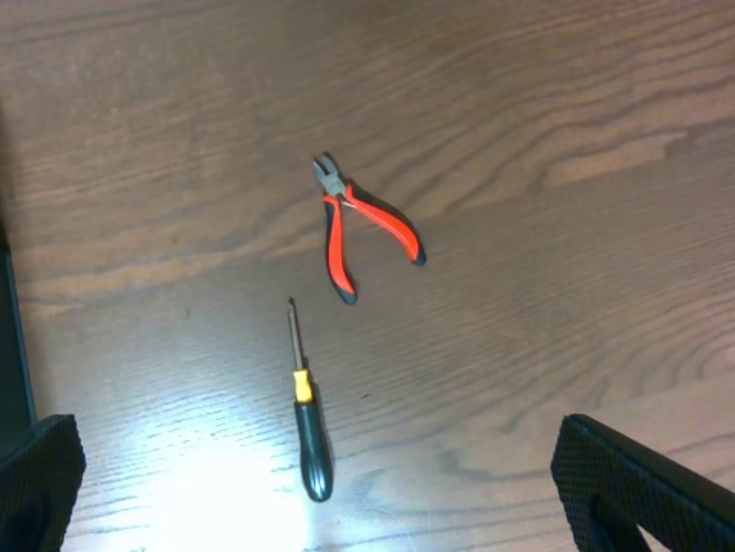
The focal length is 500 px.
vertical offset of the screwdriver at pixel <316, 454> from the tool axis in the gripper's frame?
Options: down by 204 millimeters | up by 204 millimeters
down by 204 millimeters
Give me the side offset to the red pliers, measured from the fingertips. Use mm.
Right by 17 millimeters.
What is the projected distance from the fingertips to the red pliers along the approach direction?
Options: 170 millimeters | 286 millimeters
286 millimeters
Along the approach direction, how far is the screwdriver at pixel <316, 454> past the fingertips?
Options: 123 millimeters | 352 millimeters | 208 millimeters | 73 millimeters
208 millimeters
